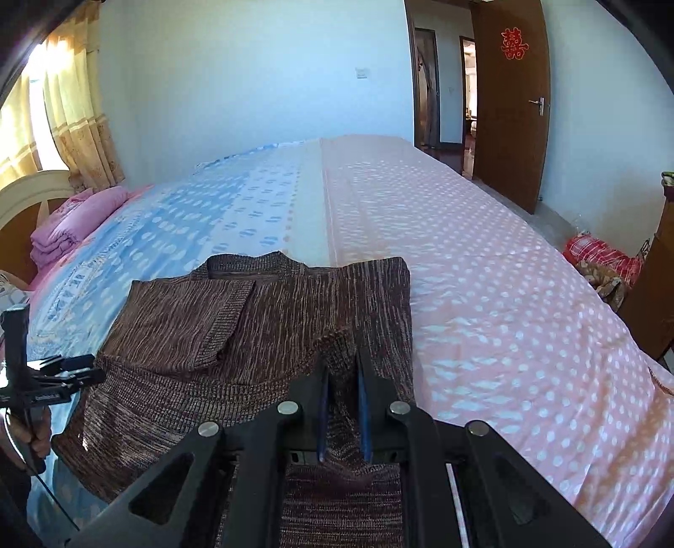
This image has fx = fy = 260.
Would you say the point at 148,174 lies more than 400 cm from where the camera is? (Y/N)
N
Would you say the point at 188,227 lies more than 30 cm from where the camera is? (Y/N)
Y
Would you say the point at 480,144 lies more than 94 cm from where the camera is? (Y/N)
Y
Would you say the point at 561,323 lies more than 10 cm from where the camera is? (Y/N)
Y
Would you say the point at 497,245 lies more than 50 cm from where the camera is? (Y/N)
N
